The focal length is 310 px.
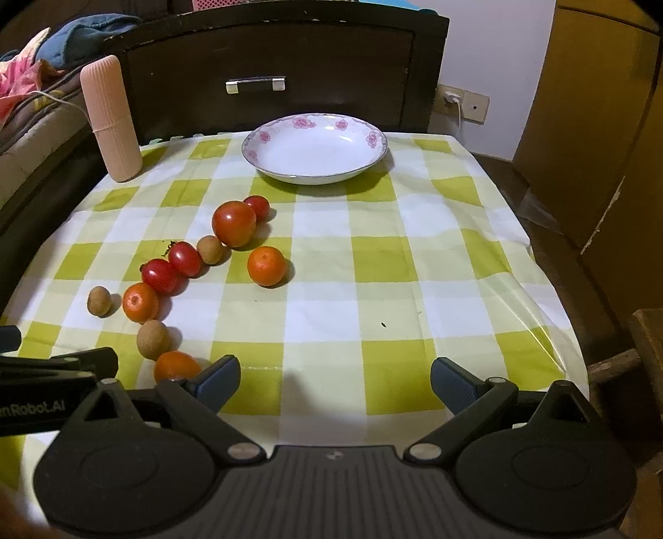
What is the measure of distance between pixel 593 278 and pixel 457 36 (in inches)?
27.98

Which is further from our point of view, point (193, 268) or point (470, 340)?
point (193, 268)

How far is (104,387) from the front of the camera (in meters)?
0.066

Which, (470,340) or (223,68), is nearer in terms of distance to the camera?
(470,340)

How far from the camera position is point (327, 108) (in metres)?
0.420

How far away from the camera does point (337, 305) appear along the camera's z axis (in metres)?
0.246

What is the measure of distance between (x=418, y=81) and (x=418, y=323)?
0.371 m

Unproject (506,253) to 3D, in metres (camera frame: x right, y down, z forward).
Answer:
(0.176, -0.035, 0.281)

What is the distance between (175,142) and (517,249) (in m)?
0.520

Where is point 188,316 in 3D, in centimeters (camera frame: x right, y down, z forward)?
(-11.9, 2.3, 23.1)

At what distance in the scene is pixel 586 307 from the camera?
539mm

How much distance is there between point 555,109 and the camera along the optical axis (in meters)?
0.583

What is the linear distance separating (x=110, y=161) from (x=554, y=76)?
1.048 meters

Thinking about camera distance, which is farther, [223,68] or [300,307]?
[223,68]

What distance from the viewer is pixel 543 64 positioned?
57.7 centimetres

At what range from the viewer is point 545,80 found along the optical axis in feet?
1.920

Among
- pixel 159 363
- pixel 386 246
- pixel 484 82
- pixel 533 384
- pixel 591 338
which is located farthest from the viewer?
pixel 484 82

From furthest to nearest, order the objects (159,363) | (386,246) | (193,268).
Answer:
1. (386,246)
2. (193,268)
3. (159,363)

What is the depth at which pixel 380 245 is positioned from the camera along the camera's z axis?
0.948 feet

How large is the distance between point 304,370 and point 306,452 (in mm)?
156

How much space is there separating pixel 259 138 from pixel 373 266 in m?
0.251

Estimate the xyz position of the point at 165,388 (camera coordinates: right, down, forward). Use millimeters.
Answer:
(-49, 29, 77)

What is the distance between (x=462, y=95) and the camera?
0.715 m
